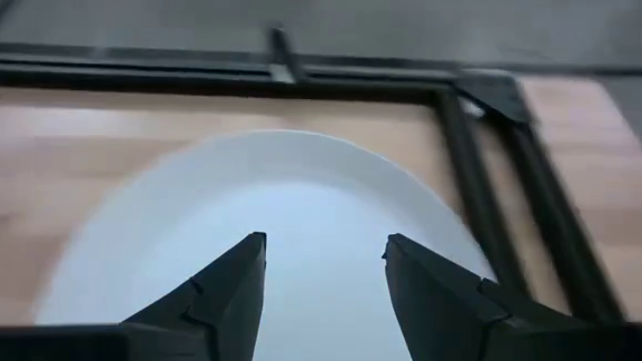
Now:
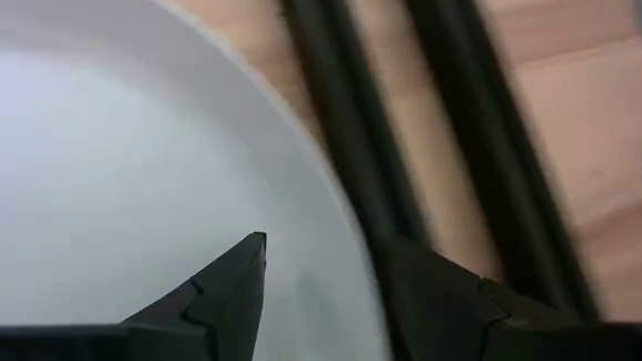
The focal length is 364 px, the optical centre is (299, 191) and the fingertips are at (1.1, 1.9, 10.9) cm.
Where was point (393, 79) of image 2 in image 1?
[519, 230]
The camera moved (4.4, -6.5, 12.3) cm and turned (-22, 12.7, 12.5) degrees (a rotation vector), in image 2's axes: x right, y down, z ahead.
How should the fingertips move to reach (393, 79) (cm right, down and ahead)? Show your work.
Match in image 1: (519, 230)
Lens distortion: too large to triangulate
Estimated depth ≈ 13.2 cm
Right of the camera = (x − centre x) × depth / focal length = (393 − 299) × 13.2 / 364 = 3.4 cm
Down from the camera = (y − centre y) × depth / focal length = (79 − 191) × 13.2 / 364 = -4.1 cm
Offset = (right, down, depth) − fingertips = (3.4, -4.1, 13.2) − (1.1, 1.9, 10.9) = (2.3, -6.0, 2.3) cm
Would the fingertips close on that exact spot? no
